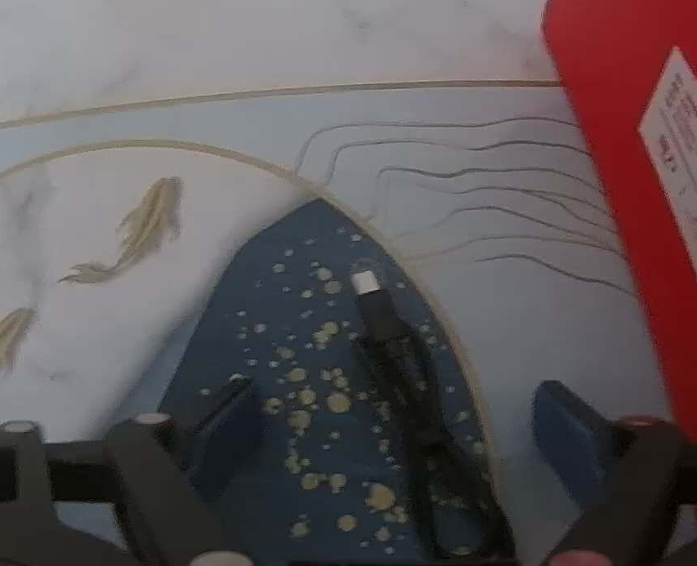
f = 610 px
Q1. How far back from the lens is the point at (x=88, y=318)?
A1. 7.1 inches.

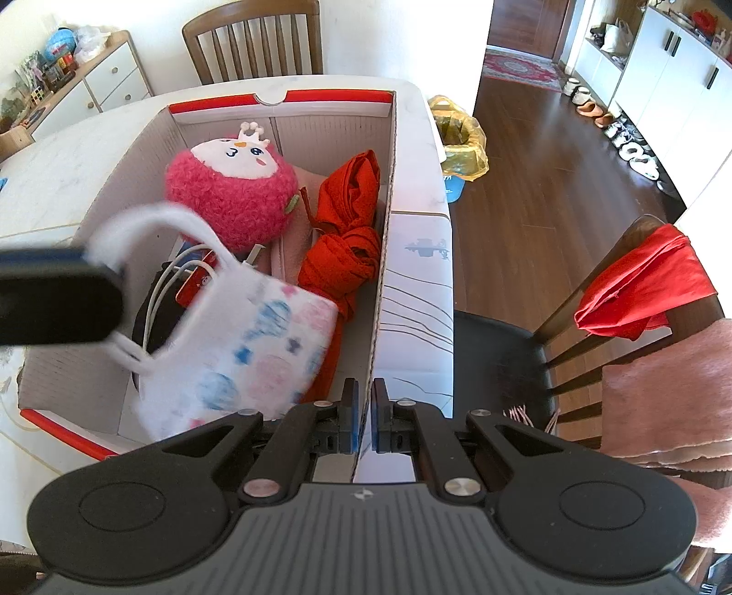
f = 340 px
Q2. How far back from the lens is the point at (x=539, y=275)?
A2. 43.3 inches.

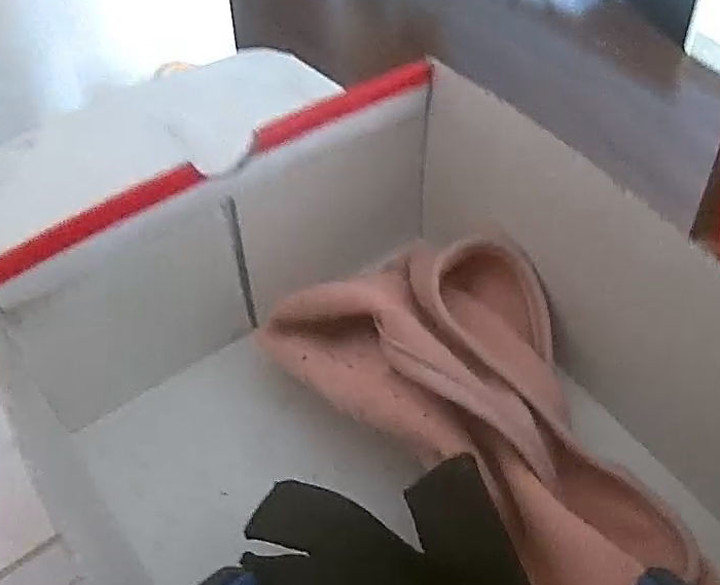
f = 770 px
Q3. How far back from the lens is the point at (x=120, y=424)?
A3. 12.4 inches.

